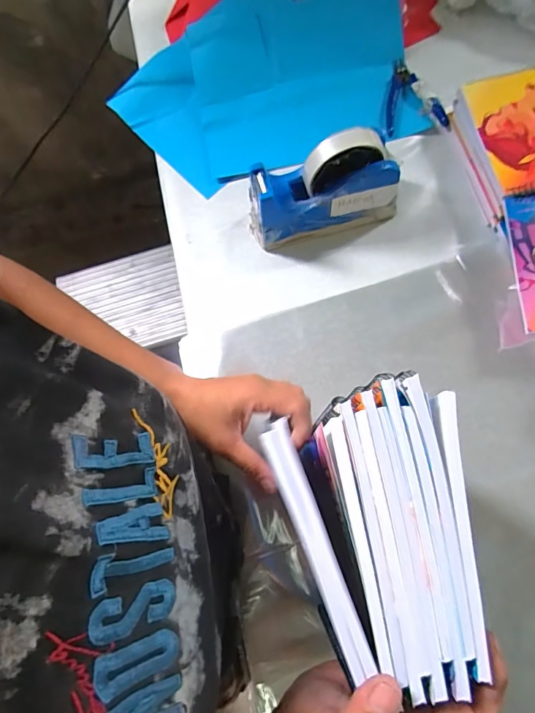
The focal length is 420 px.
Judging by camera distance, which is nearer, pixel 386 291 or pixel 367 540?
pixel 367 540

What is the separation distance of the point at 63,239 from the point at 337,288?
3.290 feet

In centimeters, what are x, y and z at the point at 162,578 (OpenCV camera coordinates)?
(-5.2, 11.0, 21.0)

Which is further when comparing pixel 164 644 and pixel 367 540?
pixel 367 540

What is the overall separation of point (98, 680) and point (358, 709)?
0.401 ft

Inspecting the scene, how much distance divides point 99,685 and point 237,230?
0.453 meters

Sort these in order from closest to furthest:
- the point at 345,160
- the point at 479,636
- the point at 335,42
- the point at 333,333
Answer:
the point at 479,636, the point at 345,160, the point at 333,333, the point at 335,42

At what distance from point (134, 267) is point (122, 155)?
35.5cm

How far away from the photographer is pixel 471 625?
8.54 inches

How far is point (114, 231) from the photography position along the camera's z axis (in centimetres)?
119.2

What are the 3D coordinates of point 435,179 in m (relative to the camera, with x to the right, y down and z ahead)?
(0.199, -0.209, 0.501)

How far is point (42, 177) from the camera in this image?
1.140 m

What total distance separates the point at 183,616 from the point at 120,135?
3.733 ft

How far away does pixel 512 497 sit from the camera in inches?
16.24

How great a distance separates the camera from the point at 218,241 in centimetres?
51.7

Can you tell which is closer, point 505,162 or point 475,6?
point 505,162

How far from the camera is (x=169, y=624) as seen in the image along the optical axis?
206 millimetres

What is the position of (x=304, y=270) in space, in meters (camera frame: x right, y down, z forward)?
(0.043, -0.100, 0.494)

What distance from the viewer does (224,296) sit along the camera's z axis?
0.490 m

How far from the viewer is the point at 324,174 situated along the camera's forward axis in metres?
0.438

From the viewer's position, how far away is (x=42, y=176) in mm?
1137

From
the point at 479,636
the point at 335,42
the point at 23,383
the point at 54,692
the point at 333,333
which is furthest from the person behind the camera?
the point at 335,42

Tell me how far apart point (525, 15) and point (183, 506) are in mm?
683
